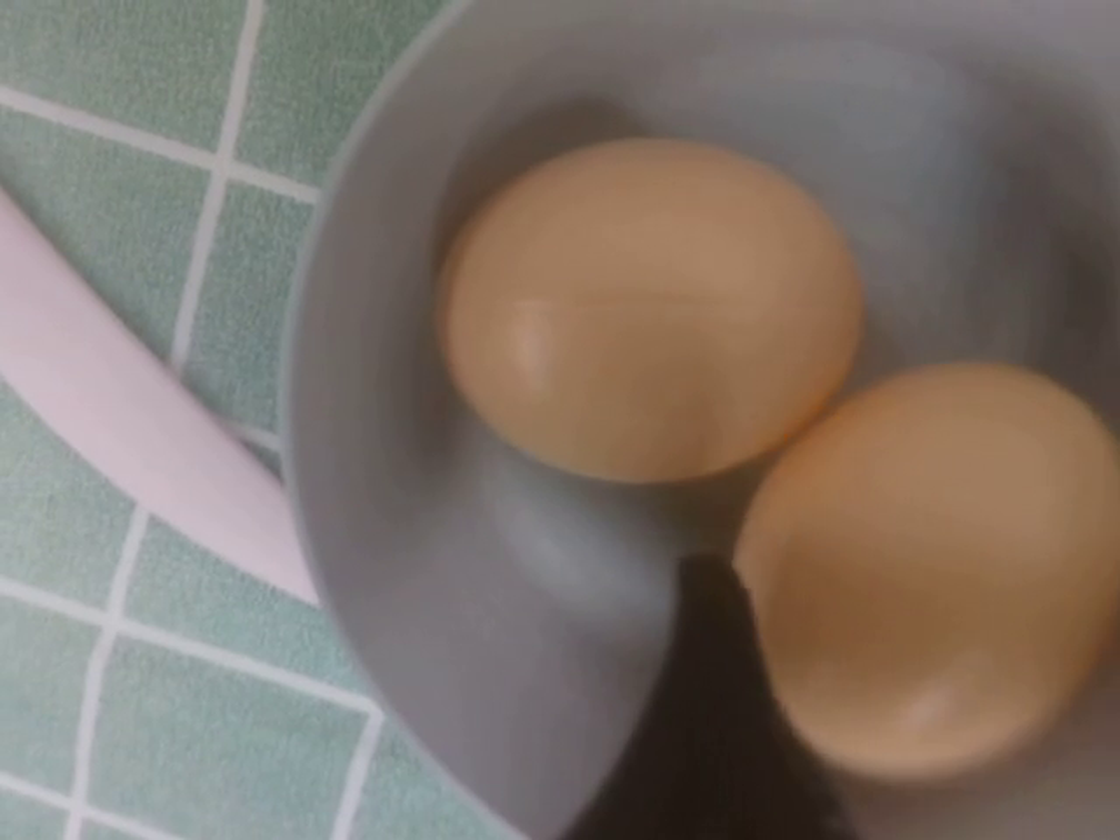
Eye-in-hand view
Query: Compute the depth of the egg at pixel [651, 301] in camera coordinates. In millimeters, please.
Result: About 123 millimeters.
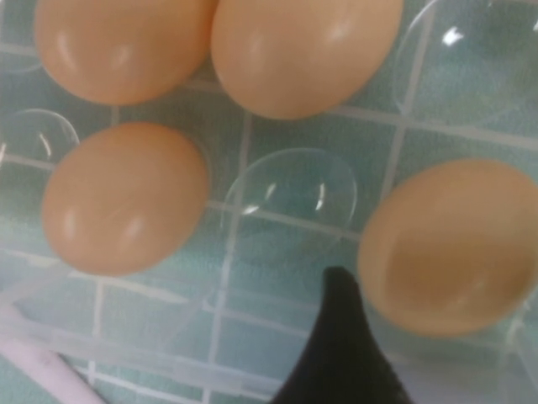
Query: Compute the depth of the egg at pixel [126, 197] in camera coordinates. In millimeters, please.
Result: About 140 millimeters.
